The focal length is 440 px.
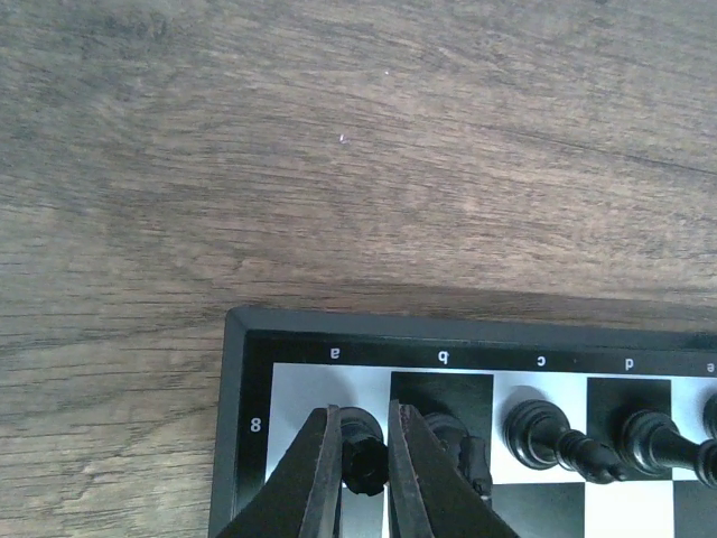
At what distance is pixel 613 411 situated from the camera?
0.449ft

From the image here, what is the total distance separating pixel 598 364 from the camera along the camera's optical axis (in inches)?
5.40

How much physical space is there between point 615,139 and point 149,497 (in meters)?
0.200

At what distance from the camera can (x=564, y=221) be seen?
15.9cm

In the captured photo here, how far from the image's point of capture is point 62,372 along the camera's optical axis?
0.402 feet

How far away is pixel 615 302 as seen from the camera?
16.0cm

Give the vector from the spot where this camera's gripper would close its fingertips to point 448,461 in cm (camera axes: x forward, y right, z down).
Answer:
(-2.8, 1.3, -0.6)

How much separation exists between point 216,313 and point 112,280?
0.031m

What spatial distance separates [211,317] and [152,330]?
0.017 m

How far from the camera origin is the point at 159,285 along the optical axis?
0.130 metres

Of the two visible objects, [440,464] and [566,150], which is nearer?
[440,464]

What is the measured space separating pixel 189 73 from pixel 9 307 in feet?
0.283

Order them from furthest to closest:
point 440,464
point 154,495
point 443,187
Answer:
point 443,187 > point 154,495 > point 440,464

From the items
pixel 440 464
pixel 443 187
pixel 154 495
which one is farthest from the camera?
pixel 443 187

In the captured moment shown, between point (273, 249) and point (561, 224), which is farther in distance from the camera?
point (561, 224)

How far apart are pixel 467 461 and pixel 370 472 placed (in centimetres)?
2.8

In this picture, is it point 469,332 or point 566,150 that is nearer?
point 469,332

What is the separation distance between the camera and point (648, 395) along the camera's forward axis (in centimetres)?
14.0

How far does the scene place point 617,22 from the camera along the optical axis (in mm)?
172

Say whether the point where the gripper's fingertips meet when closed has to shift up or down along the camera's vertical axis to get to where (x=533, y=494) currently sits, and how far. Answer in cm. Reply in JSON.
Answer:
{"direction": "down", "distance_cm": 3.1}

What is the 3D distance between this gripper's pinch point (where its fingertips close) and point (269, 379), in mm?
35

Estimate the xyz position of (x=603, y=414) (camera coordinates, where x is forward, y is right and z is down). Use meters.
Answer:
(0.136, 0.075, 0.044)

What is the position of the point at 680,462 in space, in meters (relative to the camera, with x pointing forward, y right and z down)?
(0.120, 0.088, 0.052)

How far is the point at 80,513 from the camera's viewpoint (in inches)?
4.73

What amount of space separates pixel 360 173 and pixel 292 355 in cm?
6.4

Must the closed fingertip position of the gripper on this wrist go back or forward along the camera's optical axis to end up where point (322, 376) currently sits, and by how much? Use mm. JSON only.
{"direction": "forward", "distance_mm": 25}

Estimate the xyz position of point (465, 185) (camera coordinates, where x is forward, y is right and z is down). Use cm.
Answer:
(15.2, 3.6, -3.0)
